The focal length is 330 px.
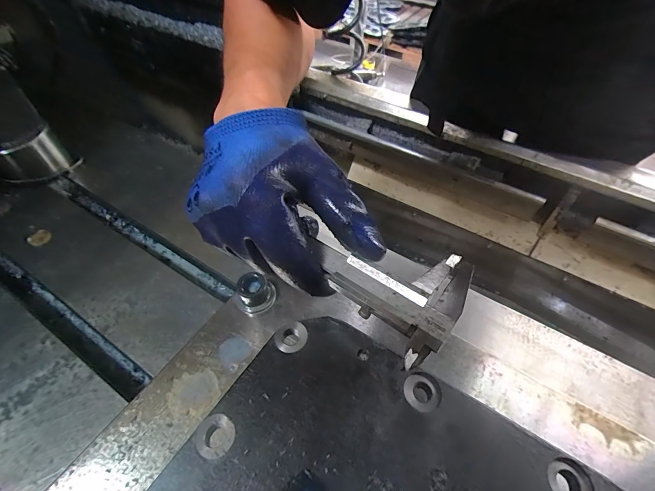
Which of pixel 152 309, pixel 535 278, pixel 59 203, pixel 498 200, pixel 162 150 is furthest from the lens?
pixel 535 278

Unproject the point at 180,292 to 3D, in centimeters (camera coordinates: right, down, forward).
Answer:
(-13.8, 4.4, 31.4)

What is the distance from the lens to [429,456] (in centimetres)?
17.6

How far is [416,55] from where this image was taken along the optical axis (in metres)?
2.303

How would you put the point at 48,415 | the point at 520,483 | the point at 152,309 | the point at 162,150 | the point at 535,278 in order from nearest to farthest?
the point at 520,483 → the point at 48,415 → the point at 152,309 → the point at 162,150 → the point at 535,278

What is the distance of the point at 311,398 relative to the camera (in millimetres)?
194

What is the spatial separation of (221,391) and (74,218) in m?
0.290

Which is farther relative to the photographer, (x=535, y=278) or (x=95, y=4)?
(x=95, y=4)

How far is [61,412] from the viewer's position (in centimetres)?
24.8

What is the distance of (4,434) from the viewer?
0.239m

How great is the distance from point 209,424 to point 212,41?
32.12 inches

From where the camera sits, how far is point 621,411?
251mm

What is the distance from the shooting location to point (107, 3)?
32.53 inches

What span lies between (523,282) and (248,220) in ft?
2.434

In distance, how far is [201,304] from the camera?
305 mm

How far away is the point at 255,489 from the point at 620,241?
0.718 meters

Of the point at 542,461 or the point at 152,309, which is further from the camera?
the point at 152,309

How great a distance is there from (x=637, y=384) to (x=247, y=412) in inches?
11.86

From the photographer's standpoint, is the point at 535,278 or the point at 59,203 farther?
the point at 535,278

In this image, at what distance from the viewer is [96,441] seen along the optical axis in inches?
8.31

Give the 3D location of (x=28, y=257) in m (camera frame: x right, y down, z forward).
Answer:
(-0.302, 0.012, 0.339)

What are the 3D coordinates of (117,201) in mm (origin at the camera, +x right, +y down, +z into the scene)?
(-259, -55, 414)

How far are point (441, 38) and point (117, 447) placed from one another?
61.0cm
